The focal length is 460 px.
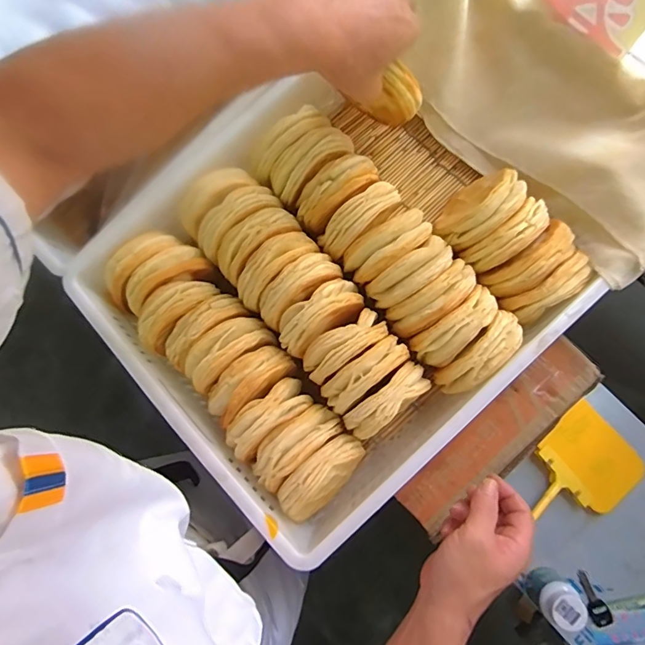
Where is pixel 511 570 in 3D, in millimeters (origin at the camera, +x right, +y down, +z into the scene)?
(170, 224, 413)

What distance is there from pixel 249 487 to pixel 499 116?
1.755 feet

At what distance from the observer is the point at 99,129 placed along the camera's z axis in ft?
0.989

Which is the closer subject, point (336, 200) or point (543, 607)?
point (336, 200)

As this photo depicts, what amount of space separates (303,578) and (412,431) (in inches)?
17.70

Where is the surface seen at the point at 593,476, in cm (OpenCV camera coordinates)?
(37.3, 21.2, 63.1)

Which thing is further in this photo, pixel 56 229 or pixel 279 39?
pixel 56 229

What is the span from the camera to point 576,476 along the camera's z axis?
63.0cm

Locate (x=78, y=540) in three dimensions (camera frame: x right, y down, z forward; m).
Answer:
(-0.152, 0.136, 0.286)

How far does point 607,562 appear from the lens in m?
0.631

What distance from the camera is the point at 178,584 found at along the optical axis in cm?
35.8

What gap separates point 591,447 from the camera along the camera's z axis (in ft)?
2.121

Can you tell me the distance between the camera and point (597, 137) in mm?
517

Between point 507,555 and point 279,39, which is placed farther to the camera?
point 507,555

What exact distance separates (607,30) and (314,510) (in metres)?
0.637

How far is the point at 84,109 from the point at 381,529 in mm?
1326

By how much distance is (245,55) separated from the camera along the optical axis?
0.326 meters

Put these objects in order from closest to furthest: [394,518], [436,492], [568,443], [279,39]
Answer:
[279,39] → [436,492] → [568,443] → [394,518]

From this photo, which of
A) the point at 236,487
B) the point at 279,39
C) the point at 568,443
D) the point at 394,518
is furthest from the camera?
the point at 394,518

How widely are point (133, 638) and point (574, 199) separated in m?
0.558

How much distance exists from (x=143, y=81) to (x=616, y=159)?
1.516ft

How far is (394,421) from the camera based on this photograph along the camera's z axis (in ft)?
1.879

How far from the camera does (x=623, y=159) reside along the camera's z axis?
1.569 ft
